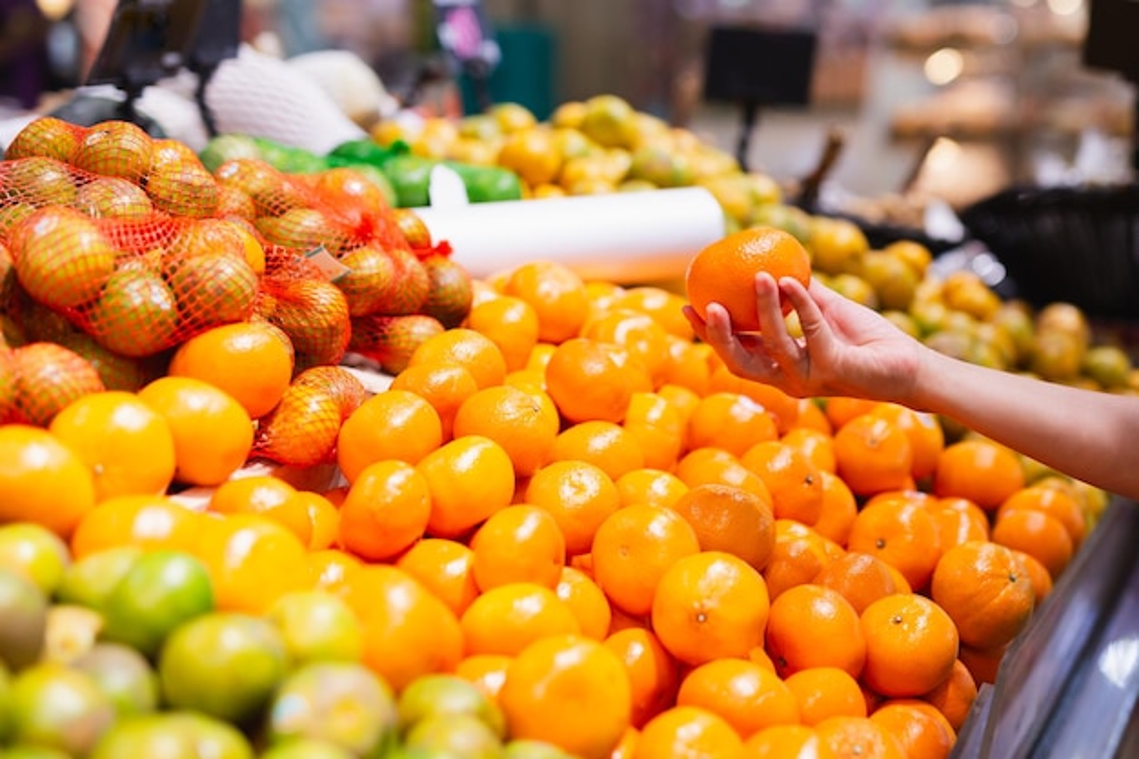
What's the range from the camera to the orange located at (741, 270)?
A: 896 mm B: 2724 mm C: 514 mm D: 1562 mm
A
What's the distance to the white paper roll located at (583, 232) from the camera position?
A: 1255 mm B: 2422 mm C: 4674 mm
A
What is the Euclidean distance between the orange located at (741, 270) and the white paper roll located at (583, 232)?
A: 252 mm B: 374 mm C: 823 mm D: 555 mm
B
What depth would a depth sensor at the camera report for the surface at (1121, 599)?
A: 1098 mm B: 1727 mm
A
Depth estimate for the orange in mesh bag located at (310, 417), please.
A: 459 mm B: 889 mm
B
